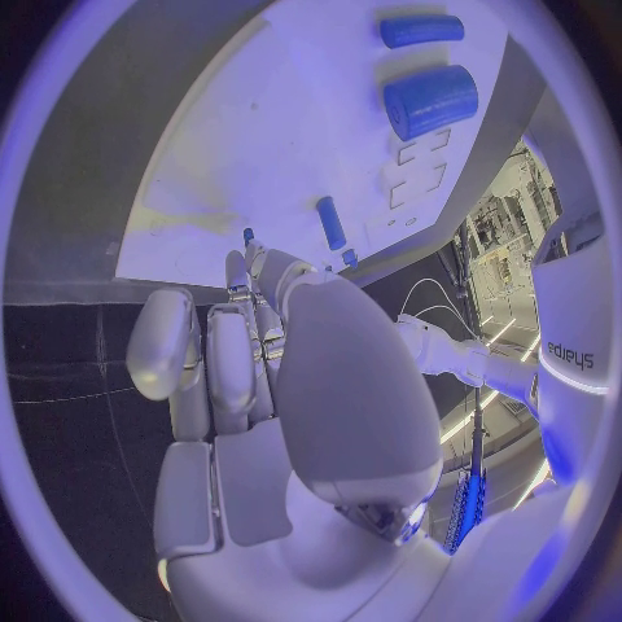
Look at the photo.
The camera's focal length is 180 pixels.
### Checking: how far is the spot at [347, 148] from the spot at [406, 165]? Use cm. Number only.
6.2

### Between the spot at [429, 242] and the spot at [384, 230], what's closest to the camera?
spot at [384, 230]

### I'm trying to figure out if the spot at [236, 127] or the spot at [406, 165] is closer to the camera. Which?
spot at [236, 127]

